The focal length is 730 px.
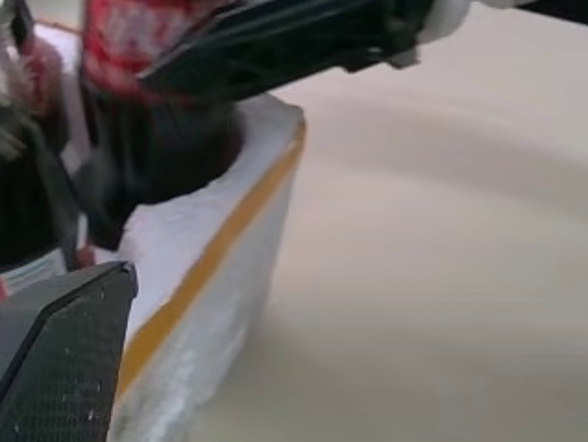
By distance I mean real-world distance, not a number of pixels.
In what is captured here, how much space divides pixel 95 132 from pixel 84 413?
6.71 inches

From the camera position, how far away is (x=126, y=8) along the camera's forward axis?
0.21m

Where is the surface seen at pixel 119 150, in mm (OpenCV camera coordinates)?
(-56, -23, 237)

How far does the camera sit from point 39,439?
70mm

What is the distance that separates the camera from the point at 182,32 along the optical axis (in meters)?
0.22

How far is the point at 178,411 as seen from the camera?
251 millimetres

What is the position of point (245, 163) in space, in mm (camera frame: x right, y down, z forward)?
(-16, -19, 249)

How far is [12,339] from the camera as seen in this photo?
7.2 cm

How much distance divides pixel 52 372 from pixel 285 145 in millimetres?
187

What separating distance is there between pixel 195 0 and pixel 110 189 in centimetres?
7.0

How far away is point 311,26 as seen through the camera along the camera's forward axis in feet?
0.73

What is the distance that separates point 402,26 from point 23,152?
0.12 meters

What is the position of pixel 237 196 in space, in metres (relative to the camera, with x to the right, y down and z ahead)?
(-0.018, -0.008, 0.238)

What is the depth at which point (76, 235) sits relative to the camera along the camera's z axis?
0.645 ft

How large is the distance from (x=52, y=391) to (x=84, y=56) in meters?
0.17

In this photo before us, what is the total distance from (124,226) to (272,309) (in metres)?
0.11

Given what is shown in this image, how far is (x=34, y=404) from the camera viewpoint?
69mm

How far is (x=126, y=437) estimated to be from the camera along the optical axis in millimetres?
212
